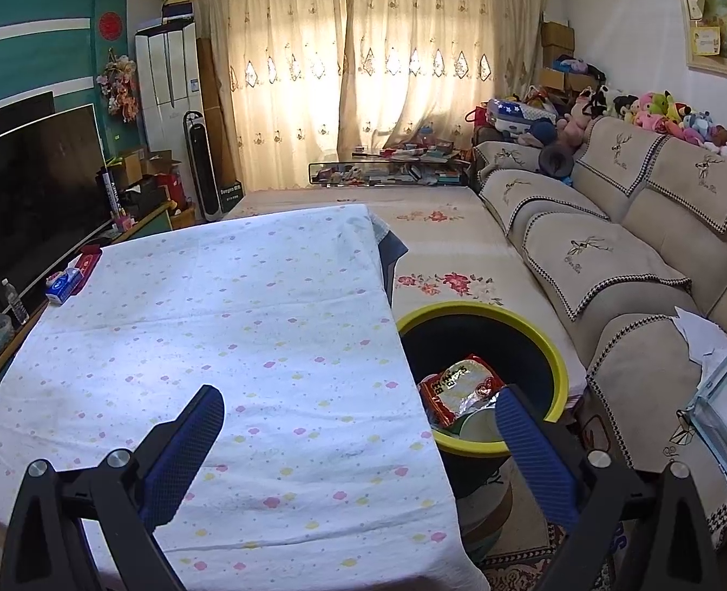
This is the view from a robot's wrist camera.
closer to viewer the spot at pixel (325, 153) vs the red wrapper at (456, 384):
the red wrapper at (456, 384)
range to the spot at pixel (364, 201):
220 cm
the yellow-rimmed bin at (556, 359) depth value:
36 cm
the spot at pixel (407, 264) observed depth:
149 cm
deeper of the spot at pixel (190, 132) and the spot at pixel (241, 158):
the spot at pixel (241, 158)
depth at the spot at pixel (466, 188):
238 cm
3D distance between the spot at pixel (407, 264) and the yellow-rimmed bin at (556, 359):
115 cm
